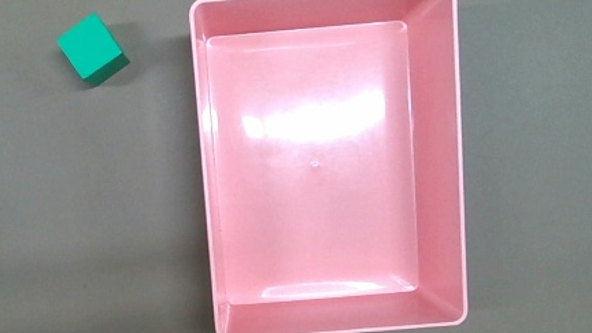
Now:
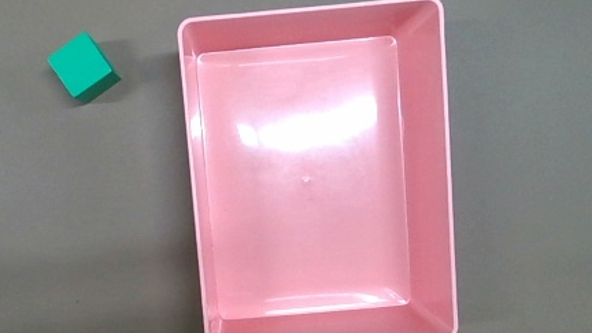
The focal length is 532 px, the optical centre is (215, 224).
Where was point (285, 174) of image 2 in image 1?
[295, 159]
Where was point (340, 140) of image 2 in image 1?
[350, 125]
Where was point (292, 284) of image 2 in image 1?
[300, 269]
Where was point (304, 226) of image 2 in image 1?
[313, 211]
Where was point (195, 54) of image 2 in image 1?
[205, 37]
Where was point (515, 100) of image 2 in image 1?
[526, 86]
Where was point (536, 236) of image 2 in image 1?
[544, 223]
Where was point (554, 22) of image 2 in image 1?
[565, 8]
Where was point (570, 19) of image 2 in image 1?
[582, 5]
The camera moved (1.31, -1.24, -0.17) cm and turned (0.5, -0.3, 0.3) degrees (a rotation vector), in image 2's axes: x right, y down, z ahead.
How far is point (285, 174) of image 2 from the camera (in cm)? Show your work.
In image 1: (295, 159)
Lens distortion: small
With the camera's turn undone = (295, 159) rotated by (-0.5, 0.3, -0.3) degrees = (297, 163)
Parallax in x = 297 − 285 = 12 px
Pixels from centre = 297 − 215 = 82 px
Depth = (focal length × move right − pixels from centre × move ahead) / parallax = (532 × 1.31 − 82 × (-0.17)) / 12 = (696.92 − (-13.94)) / 12 = 710.86 / 12 = 59.2 cm
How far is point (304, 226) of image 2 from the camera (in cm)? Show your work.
In image 1: (313, 211)
Lens distortion: small
With the camera's turn undone = (313, 211) rotated by (-0.5, 0.3, -0.3) degrees = (316, 215)
Parallax in x = 316 − 304 = 12 px
Pixels from centre = 316 − 215 = 101 px
Depth = (focal length × move right − pixels from centre × move ahead) / parallax = (532 × 1.31 − 101 × (-0.17)) / 12 = (696.92 − (-17.17)) / 12 = 714.09 / 12 = 59.5 cm
